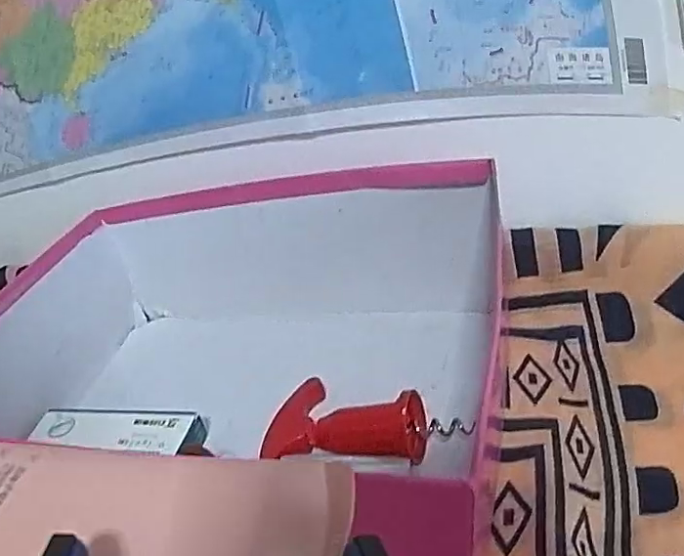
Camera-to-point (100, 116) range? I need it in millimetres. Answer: 445
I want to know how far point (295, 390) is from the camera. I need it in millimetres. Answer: 361
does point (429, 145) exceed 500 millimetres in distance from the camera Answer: No.
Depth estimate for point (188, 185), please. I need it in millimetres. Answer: 455
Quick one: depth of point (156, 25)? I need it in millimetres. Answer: 397
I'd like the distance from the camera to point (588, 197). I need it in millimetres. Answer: 370
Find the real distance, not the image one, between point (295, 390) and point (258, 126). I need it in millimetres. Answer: 186
